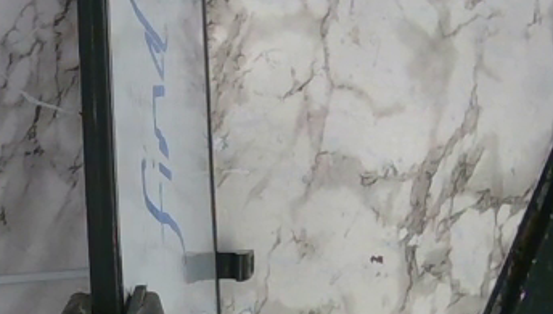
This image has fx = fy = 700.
How far away from the viewer does the point at (94,252) sit?
a) 2 inches
b) 5 inches
=> b
depth of the point at (339,295)
a) 81 inches
b) 47 inches
c) 16 inches
d) 27 inches
=> c
So how far away from us is the point at (351,227) in this picture?
a) 11 inches
b) 8 inches
c) 16 inches
=> c
is the point at (12,126) behind the point at (145,61) depth-wise
a) No
b) Yes
=> b
Estimate the distance that separates the point at (12,126) and the point at (339,295).
a) 8 inches
b) 14 inches
=> a
Work out how far the point at (167,282) is from the camera's viewpoint.
a) 16 inches
b) 11 inches
c) 7 inches
d) 5 inches
=> c
I want to know how far the point at (233,92) is from the camera.
a) 7 inches
b) 15 inches
=> b
